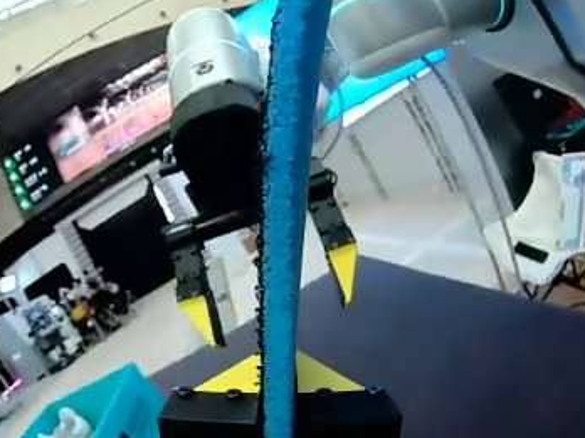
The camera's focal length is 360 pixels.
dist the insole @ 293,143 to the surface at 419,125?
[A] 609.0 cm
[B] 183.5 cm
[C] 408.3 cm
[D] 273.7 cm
[C]
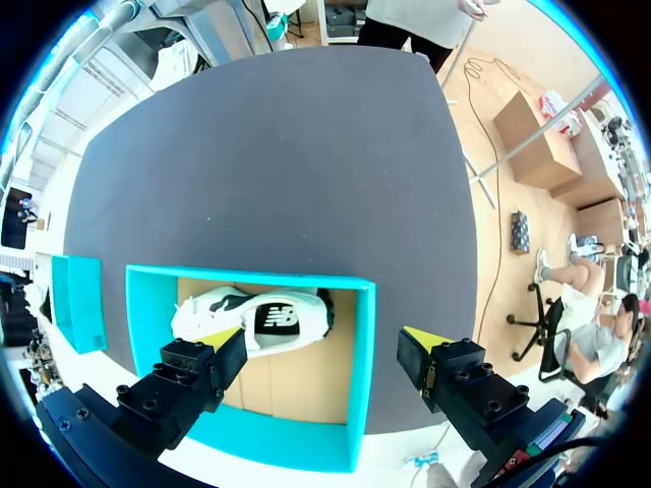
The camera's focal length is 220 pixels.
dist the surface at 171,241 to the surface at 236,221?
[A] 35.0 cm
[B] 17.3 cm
[B]
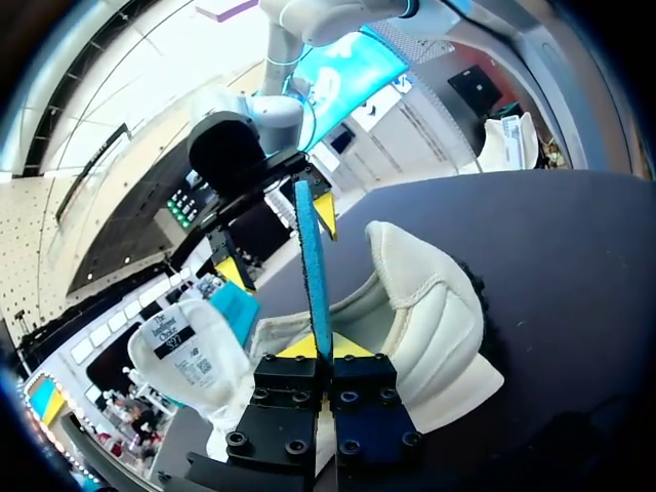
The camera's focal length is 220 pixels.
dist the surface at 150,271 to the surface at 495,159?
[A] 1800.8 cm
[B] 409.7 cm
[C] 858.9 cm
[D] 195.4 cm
[C]
